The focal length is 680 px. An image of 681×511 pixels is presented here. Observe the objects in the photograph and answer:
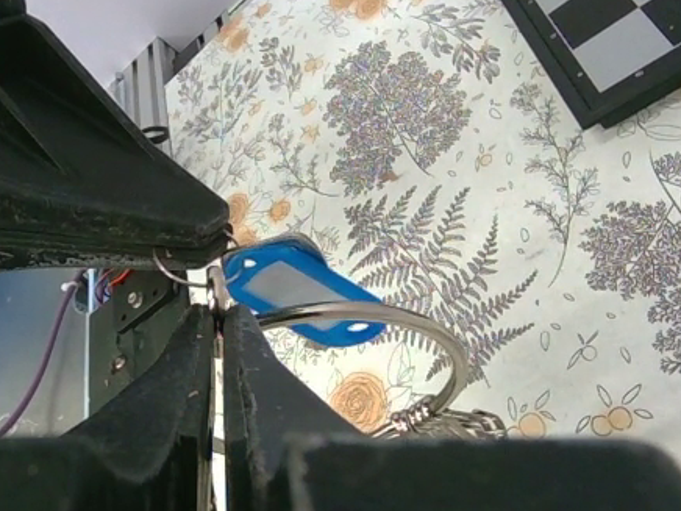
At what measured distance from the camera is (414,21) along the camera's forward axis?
0.504m

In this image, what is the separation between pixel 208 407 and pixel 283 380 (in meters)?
0.013

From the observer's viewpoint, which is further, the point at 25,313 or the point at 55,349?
the point at 25,313

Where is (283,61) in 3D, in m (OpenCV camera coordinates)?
(-0.052, -0.172, 0.594)

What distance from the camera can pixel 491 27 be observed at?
17.82 inches

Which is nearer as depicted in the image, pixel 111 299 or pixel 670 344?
pixel 670 344

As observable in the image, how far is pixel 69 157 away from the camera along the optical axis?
153mm

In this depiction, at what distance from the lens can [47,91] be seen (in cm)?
16.6

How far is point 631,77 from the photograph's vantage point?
0.350 meters

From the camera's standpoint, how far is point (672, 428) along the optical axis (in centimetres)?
29.4

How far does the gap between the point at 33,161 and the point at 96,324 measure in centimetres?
47.0

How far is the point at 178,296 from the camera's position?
53.2cm

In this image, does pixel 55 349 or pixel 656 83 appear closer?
pixel 656 83

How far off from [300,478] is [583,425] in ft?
1.001

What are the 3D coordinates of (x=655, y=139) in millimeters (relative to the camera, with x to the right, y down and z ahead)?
(149, -56, 353)

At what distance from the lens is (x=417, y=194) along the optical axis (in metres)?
0.429

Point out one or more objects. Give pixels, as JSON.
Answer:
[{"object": "keyring", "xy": [381, 324]}, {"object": "blue tag", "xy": [299, 291]}]

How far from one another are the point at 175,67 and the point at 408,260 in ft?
1.564
